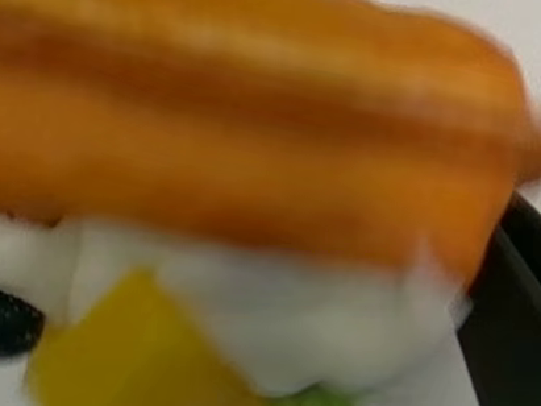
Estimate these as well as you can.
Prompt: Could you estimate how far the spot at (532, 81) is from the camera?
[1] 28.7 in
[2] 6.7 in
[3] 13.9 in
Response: 2

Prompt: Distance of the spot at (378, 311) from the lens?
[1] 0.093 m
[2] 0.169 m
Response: 1

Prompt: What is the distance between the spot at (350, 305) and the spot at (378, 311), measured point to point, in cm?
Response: 0.3 cm.

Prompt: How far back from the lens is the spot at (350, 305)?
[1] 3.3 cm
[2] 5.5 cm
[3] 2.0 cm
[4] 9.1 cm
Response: 4

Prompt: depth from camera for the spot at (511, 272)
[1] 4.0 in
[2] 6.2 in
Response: 1

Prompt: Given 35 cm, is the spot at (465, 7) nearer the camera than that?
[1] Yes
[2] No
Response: 1

